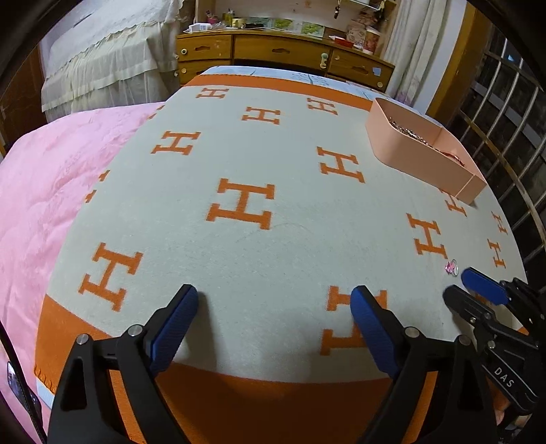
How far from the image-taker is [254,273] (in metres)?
0.128

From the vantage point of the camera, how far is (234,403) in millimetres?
84

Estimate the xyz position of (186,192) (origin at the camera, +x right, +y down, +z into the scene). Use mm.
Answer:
(-68, -31, 157)

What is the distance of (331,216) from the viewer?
0.158 m

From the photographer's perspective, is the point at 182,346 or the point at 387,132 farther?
the point at 387,132

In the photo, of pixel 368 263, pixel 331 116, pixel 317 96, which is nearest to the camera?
pixel 368 263

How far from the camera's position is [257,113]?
0.238 metres

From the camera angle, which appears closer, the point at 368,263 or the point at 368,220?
the point at 368,263

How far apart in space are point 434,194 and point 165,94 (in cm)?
137.1

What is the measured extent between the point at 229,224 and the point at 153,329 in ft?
0.293

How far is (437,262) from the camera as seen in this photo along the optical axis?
0.475 ft

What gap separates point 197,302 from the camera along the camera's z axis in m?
0.111

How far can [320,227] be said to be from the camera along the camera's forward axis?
15.1 cm

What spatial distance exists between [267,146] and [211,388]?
0.675ft

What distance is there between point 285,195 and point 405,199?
5.01 inches

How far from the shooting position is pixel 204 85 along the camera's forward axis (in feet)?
0.955

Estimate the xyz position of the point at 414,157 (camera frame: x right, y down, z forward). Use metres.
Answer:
(0.163, -0.084, 0.187)
